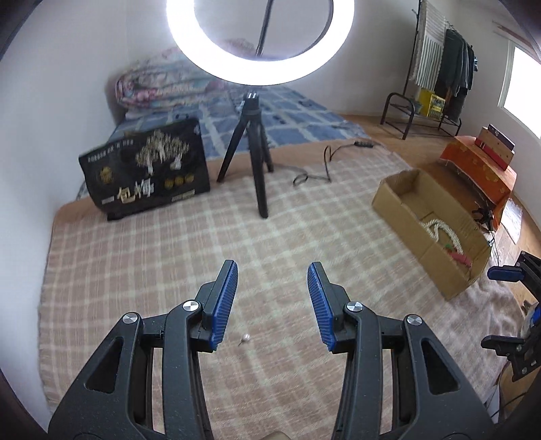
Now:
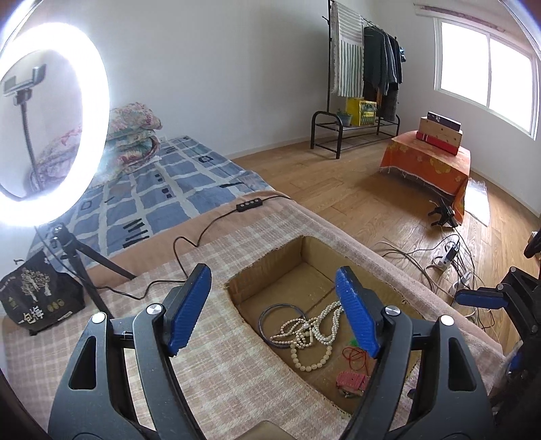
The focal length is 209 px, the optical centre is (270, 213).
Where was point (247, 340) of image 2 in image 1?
[386, 229]
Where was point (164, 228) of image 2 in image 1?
[290, 143]
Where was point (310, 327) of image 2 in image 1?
[425, 227]
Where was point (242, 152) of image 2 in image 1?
hidden
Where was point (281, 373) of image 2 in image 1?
[409, 256]
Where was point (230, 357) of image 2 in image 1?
[377, 238]
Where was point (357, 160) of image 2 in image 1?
[420, 147]
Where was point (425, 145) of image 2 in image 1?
[481, 152]
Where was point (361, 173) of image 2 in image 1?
[422, 158]
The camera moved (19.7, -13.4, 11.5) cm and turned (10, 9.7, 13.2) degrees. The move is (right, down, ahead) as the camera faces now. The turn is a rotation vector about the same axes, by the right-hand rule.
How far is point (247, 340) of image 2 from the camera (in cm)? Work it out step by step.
Match in image 1: (386, 229)
Lens distortion: too large to triangulate
Depth ≈ 25.8 cm
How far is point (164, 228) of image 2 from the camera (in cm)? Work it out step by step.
Match in image 1: (290, 143)
Lens distortion: too large to triangulate
Depth ≈ 49.1 cm
